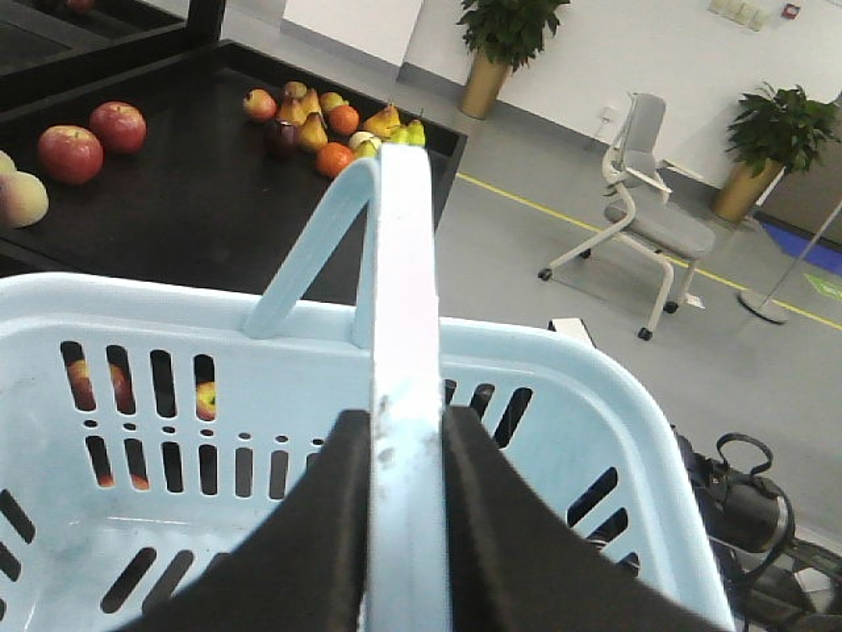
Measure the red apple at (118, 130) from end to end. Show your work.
Actual size ≈ 9.2 cm
Endpoints: (118, 102), (118, 153)
Apparent size = 153 − 102 = 51 px
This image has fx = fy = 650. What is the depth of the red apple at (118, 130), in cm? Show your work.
Depth = focal length × actual size / apparent size = 650 × 9.2 / 51 = 117.3 cm
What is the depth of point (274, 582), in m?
0.07
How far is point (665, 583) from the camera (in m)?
0.20
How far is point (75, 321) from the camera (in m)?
0.24
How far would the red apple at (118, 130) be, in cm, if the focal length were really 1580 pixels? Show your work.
Depth = focal length × actual size / apparent size = 1580 × 9.2 / 51 = 285.0 cm
